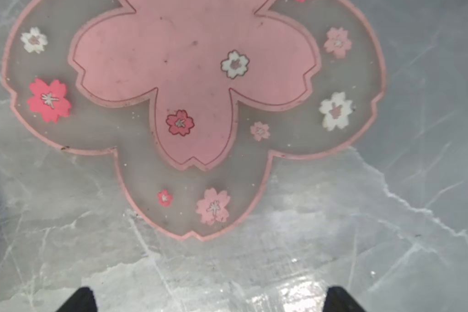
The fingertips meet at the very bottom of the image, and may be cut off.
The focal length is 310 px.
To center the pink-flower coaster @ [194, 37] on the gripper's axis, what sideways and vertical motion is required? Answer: Move 8 millimetres left and 62 millimetres up.
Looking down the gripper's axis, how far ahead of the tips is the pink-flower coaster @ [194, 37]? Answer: 68 millimetres in the pointing direction.
